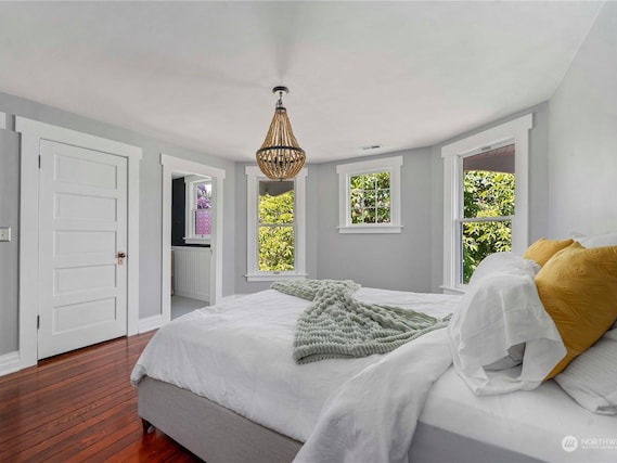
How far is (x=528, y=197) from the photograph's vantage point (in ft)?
9.73

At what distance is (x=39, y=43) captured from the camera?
1.80m

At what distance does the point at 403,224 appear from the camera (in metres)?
4.26

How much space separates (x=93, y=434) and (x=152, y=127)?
2.71 metres

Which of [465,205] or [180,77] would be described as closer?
[180,77]

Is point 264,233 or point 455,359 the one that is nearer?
point 455,359

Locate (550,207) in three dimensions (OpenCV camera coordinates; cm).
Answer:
(203, -20, 278)

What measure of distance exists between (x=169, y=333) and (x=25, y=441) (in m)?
0.96

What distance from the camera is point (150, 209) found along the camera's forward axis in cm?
357

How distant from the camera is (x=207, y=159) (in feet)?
14.0

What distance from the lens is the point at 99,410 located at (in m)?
1.95

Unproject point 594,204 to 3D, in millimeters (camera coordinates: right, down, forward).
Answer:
(1613, -153, 1875)

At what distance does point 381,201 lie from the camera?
4471mm

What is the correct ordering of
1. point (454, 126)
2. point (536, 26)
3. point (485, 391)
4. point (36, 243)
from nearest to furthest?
point (485, 391) < point (536, 26) < point (36, 243) < point (454, 126)

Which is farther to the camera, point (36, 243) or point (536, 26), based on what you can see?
point (36, 243)

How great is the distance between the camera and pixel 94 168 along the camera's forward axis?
10.0 ft

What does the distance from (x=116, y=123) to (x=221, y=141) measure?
108 centimetres

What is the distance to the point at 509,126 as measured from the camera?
3059mm

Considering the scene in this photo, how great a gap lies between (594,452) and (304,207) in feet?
13.8

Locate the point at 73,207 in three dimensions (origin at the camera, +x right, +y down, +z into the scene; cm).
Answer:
(-221, -22, 289)

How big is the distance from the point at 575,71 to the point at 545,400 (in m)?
2.15

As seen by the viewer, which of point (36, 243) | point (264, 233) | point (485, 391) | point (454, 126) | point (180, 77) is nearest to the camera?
point (485, 391)

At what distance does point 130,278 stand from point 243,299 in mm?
1895
